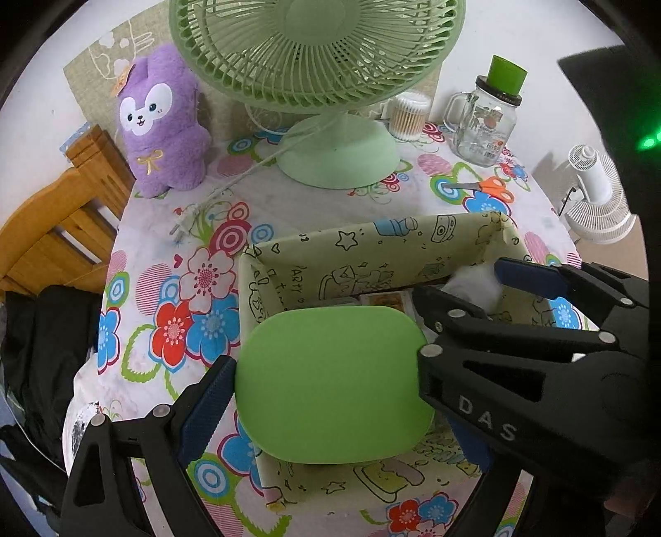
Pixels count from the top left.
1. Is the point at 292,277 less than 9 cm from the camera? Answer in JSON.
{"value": false}
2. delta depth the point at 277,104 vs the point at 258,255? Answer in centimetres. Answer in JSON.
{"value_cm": 2.9}
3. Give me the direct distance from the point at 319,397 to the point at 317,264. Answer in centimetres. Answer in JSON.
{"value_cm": 8.7}
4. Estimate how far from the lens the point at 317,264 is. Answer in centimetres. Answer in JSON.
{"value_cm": 16.0}
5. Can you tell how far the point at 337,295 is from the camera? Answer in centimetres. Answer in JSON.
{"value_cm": 19.8}
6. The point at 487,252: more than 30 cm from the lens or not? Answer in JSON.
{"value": false}
